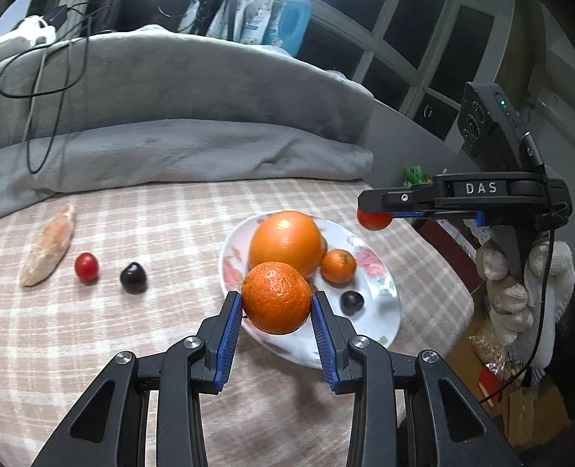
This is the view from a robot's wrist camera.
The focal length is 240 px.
How far away does the point at <276, 109> sit from the point where this was shot? Answer in inches. Number only.

13.8

How far away does the point at <300, 203> sit from the point where this was shot? Answer in inches. Number only.

13.9

How far away does the point at <336, 372> sit from the point where this was shot? Answer in inches. Number only.

2.6

